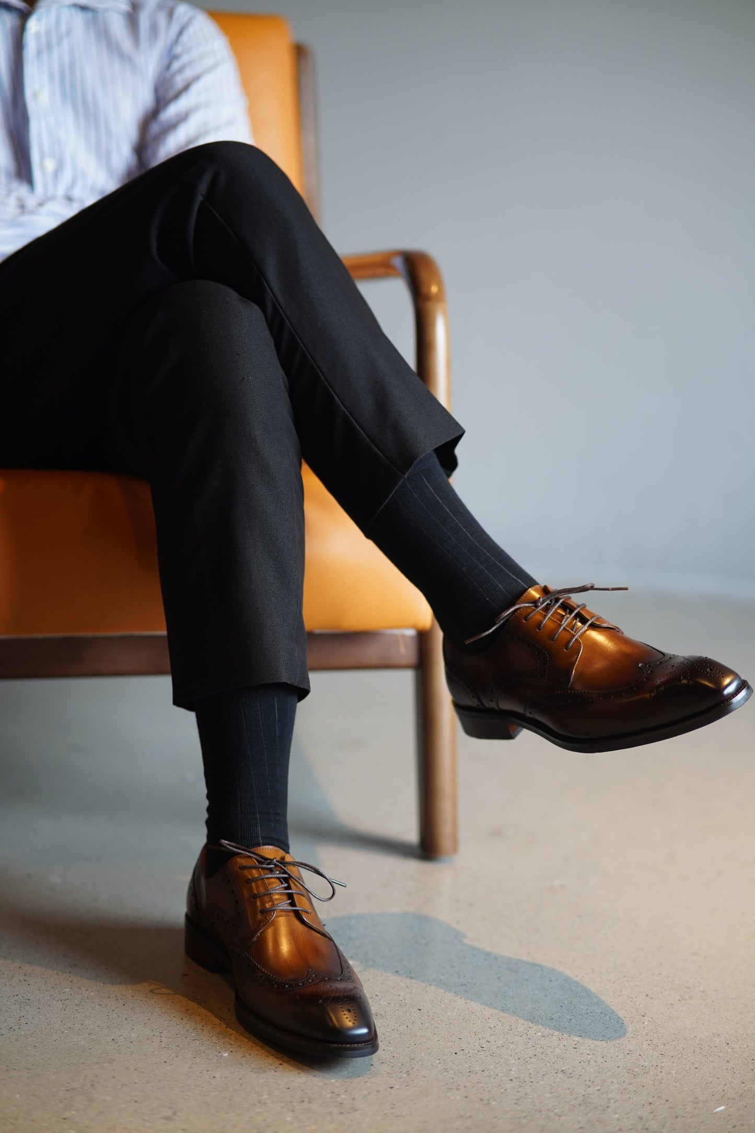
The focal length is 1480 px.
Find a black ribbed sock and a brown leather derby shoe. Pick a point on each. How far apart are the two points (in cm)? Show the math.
Black ribbed sock: at (447, 552), depth ≈ 134.3 cm
Brown leather derby shoe: at (279, 955), depth ≈ 123.6 cm
Difference across the image ≈ 36.7 cm
Depth difference = 134.3 - 123.6 = 10.7 cm
Distance = √(difference across the image² + depth difference²) = √(36.7² + 10.7²) = 38.2 cm
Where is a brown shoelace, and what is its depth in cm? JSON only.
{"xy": [553, 609], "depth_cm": 131.3}
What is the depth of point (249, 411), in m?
1.293
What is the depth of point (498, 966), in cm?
140.6
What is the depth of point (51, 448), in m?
1.497
